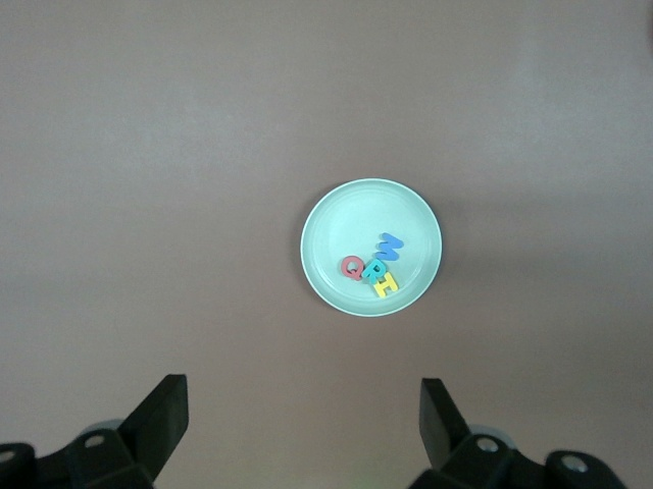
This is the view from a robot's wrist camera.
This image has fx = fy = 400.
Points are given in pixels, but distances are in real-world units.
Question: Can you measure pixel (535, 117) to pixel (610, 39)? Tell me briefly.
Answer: About 138 mm, straight-line.

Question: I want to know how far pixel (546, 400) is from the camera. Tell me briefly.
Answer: 641 mm.

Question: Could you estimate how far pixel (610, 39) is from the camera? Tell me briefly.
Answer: 533 mm, roughly.

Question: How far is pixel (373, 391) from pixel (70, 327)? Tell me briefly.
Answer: Straight line: 481 mm.

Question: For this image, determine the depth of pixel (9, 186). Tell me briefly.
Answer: 557 mm or so.

